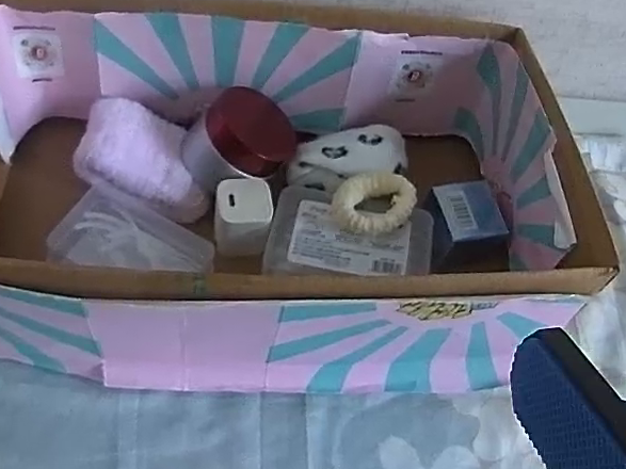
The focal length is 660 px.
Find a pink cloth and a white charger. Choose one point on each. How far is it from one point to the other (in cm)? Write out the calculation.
Pink cloth: pixel (131, 145), depth ≈ 36.1 cm
White charger: pixel (243, 212), depth ≈ 35.0 cm
Gap across the image ≈ 7.2 cm
Depth gap = 36.1 − 35.0 = 1.1 cm
Straight-line distance = √(gap across the image² + depth gap²) = √(7.2² + 1.1²) = 7.3 cm
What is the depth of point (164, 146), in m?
0.37
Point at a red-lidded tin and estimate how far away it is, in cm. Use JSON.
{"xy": [243, 129], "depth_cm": 36.9}
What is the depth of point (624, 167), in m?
0.44
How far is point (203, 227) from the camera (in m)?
0.37
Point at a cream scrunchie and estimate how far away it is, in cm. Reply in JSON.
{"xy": [376, 201], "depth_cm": 36.9}
